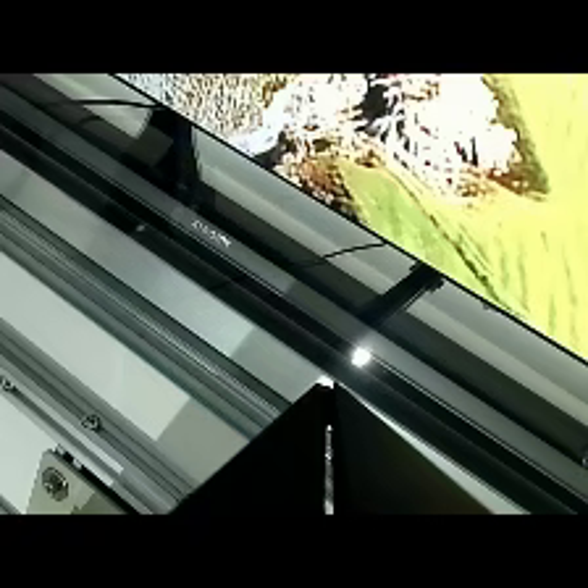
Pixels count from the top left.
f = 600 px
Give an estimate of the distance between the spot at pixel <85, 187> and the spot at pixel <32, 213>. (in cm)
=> In the real scene, the spot at pixel <85, 187> and the spot at pixel <32, 213> are separated by 3.8 cm, point to point.
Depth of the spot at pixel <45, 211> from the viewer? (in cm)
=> From the viewpoint of this photo, the spot at pixel <45, 211> is 32.6 cm away.
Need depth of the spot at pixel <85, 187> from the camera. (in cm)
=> The distance from the camera to the spot at pixel <85, 187> comes out to 31.4 cm.
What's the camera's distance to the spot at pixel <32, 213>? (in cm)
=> The spot at pixel <32, 213> sits 32.9 cm from the camera.
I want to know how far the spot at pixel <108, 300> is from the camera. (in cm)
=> The depth at the spot at pixel <108, 300> is 32.3 cm.
